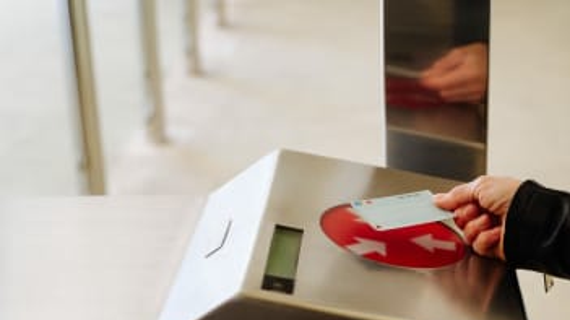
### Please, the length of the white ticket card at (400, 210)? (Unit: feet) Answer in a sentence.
The actual length of the white ticket card at (400, 210) is close to 0.3 ft.

